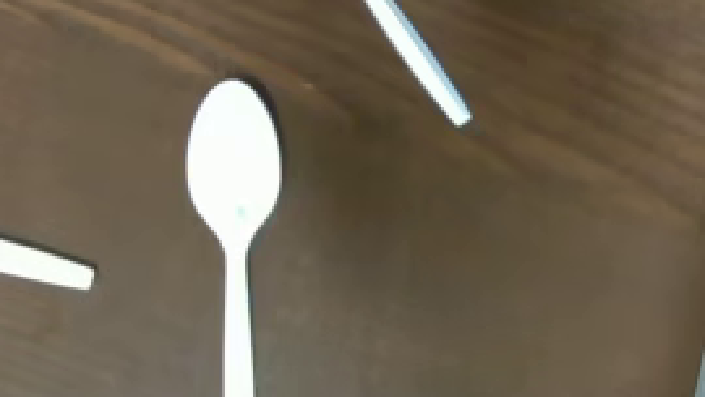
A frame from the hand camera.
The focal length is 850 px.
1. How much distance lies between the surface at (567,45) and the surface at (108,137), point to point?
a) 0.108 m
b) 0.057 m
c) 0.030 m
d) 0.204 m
d
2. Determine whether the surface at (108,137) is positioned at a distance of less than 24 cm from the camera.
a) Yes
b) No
b
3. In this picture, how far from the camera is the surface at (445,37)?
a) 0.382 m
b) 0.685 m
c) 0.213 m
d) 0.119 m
a
